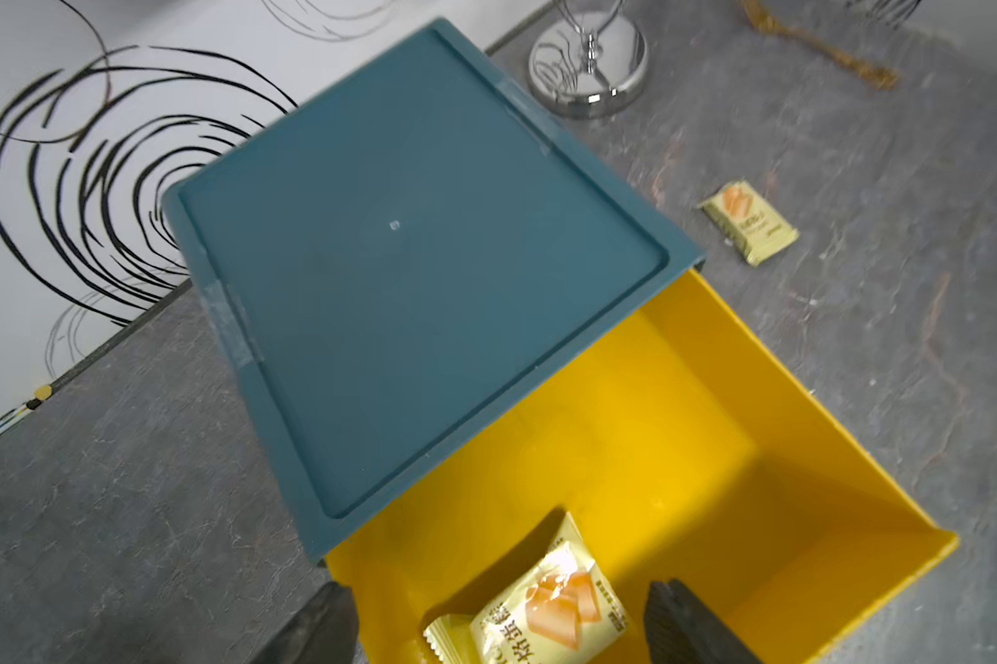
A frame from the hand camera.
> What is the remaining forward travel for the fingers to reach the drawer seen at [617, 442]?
I'd say 12.4 cm.
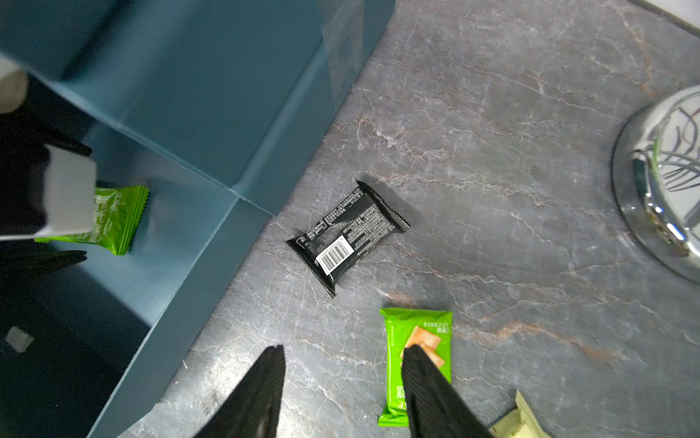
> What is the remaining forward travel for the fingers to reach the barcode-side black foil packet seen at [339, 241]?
I'd say 9.3 cm.
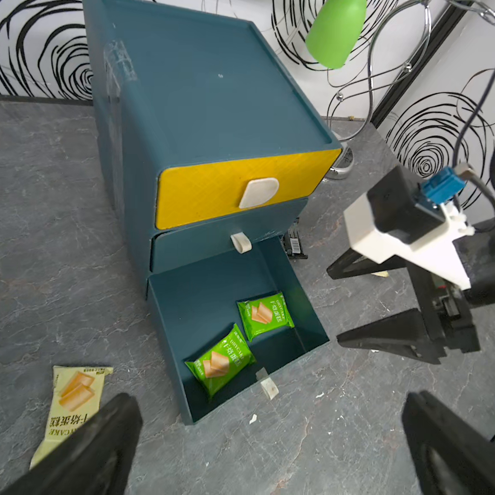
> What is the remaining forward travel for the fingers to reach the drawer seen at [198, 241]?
I'd say 19.7 cm.
